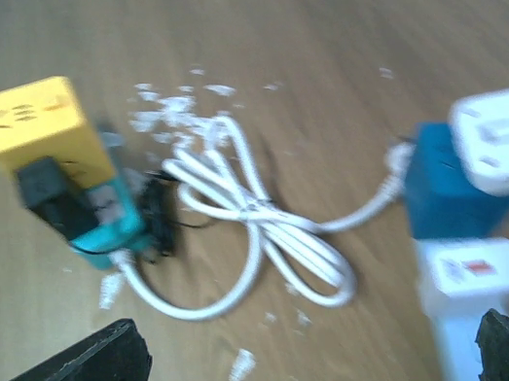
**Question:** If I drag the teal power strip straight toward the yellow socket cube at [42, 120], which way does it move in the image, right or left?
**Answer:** left

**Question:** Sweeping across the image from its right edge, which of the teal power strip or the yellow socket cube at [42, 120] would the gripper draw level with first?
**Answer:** the teal power strip

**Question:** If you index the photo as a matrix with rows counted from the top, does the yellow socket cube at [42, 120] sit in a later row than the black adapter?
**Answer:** no

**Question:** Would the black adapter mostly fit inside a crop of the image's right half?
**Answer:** no

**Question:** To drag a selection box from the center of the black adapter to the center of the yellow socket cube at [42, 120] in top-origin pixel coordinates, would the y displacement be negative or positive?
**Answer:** negative

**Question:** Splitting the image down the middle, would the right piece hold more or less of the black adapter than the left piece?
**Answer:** less

